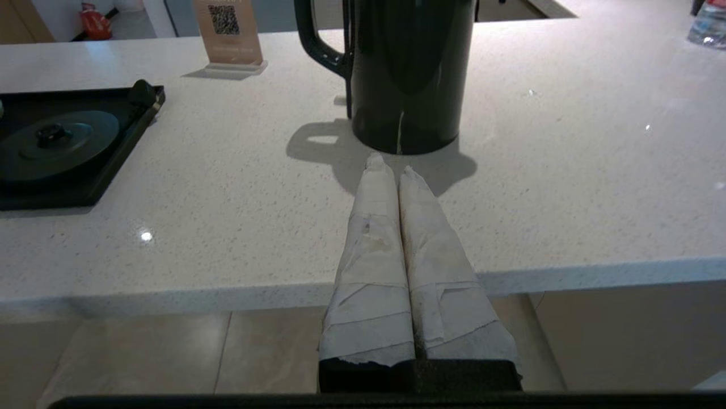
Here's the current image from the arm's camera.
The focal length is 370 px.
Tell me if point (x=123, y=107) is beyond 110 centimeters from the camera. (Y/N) N
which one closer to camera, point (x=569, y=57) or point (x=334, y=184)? Point (x=334, y=184)
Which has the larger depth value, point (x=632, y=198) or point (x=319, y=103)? Point (x=319, y=103)
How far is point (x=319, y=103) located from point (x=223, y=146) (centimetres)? 14.8 centimeters
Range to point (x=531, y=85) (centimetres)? 54.3 centimeters
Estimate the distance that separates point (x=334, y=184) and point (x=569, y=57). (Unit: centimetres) 48.7 centimeters
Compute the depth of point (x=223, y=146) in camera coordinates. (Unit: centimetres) 45.3 centimeters
